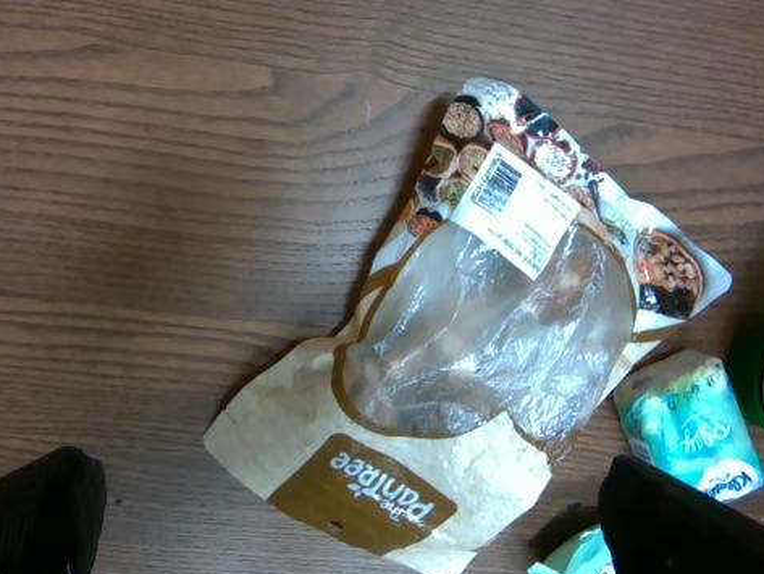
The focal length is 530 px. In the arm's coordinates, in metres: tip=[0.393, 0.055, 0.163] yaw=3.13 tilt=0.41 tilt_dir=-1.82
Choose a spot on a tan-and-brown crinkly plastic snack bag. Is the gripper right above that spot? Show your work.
Tan-and-brown crinkly plastic snack bag: at (398, 434)
Going straight down, the gripper lands at: (312, 347)
Offset right in the image ≈ 0.035 m
Offset up in the image ≈ -0.034 m
Image right, in the arm's axes = (cos(yaw), sin(yaw)) = (cos(3.13), sin(3.13)) = (-1.000, 0.012)
Image up, in the arm's axes = (-sin(yaw), cos(yaw)) = (-0.012, -1.000)
Move = offset right · image right + offset up · image up = 0.035 · (-1.000, 0.012) + (-0.034) · (-0.012, -1.000) = (-0.035, 0.034) m
New position = tip + move = (0.393, 0.055) + (-0.035, 0.034) = (0.358, 0.089) m
Distance to move = √((-0.035)² + 0.034²) = 0.049 m
Lined up (within 0.02 m)? 0.049 ≥ 0.02, so no
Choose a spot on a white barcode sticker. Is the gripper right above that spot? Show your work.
White barcode sticker: at (516, 211)
Going straight down, the gripper lands at: (312, 347)
Offset right in the image ≈ 0.084 m
Offset up in the image ≈ 0.062 m
Image right, in the arm's axes = (cos(yaw), sin(yaw)) = (cos(3.13), sin(3.13)) = (-1.000, 0.012)
Image up, in the arm's axes = (-sin(yaw), cos(yaw)) = (-0.012, -1.000)
Move = offset right · image right + offset up · image up = 0.084 · (-1.000, 0.012) + 0.062 · (-0.012, -1.000) = (-0.085, -0.061) m
New position = tip + move = (0.393, 0.055) + (-0.085, -0.061) = (0.308, -0.006) m
Distance to move = √((-0.085)² + (-0.061)²) = 0.105 m
Lined up (within 0.02 m)? 0.105 ≥ 0.02, so no
